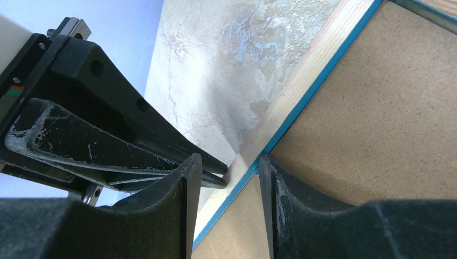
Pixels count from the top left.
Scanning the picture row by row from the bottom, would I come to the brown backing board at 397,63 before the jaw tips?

no

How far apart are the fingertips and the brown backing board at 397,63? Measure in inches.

4 inches

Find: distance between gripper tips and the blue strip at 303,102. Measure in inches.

2 inches

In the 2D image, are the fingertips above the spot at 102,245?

yes

